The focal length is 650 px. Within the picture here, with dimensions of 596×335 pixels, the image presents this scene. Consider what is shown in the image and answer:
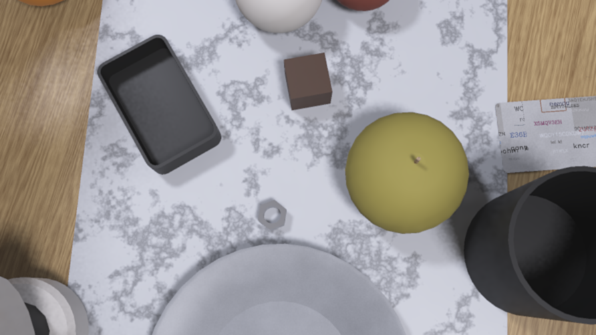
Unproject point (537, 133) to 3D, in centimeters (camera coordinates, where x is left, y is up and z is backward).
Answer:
(-18.0, 2.5, -48.5)

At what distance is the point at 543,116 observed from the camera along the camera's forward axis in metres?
0.488

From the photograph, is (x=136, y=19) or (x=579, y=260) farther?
(x=136, y=19)

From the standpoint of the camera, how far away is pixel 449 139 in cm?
41.7

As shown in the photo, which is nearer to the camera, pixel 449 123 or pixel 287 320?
pixel 287 320

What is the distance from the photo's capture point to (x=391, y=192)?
40.7 centimetres

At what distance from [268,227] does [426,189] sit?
122 millimetres

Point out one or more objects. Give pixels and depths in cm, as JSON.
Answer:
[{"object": "tray", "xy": [159, 104], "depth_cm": 48.9}, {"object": "nut", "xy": [265, 208], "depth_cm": 46.6}, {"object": "block", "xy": [308, 81], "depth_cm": 46.3}]

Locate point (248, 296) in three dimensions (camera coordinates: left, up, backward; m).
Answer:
(0.035, -0.091, -0.458)

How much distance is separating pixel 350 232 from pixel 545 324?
0.152 metres

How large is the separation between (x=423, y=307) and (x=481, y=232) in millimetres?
73

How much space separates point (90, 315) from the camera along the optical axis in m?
0.463

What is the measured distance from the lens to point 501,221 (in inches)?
15.36

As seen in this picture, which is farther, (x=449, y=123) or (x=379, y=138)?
(x=449, y=123)

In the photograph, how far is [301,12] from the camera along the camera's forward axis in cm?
45.6

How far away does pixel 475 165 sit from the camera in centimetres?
48.2

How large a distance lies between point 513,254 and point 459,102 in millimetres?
158

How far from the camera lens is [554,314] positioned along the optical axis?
1.186 feet
